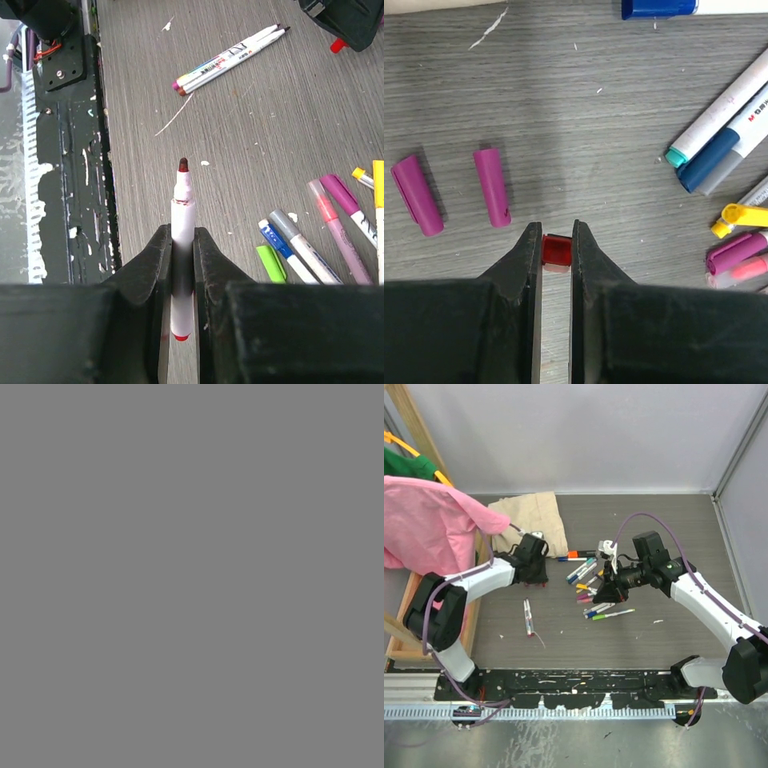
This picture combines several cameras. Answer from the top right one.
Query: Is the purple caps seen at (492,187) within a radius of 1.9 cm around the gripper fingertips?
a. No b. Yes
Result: a.
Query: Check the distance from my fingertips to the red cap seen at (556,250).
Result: 1.2 cm
